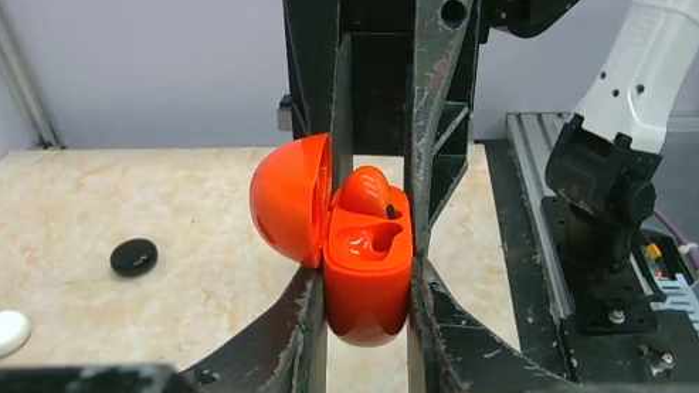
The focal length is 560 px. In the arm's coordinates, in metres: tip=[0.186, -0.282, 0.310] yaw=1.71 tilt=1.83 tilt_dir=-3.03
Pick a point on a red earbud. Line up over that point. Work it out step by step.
Red earbud: at (376, 197)
Spot straight below the gripper: (370, 272)
Error right in the image: about 0.004 m
Error up in the image: about 0.002 m
Image right, in the arm's axes = (cos(yaw), sin(yaw)) = (cos(1.71), sin(1.71)) = (-0.139, 0.990)
Image up, in the arm's axes = (-sin(yaw), cos(yaw)) = (-0.990, -0.139)
Move = error right * image right + error up * image up = 0.004 * (-0.139, 0.990) + 0.002 * (-0.990, -0.139) = (-0.003, 0.004) m
Goal = tip + move = (0.186, -0.282) + (-0.003, 0.004) = (0.183, -0.278) m
Length of the move = sqrt((-0.003)^2 + 0.004^2) = 0.005 m
Lined up before the move (within 0.02 m)? 0.005 < 0.02, so yes
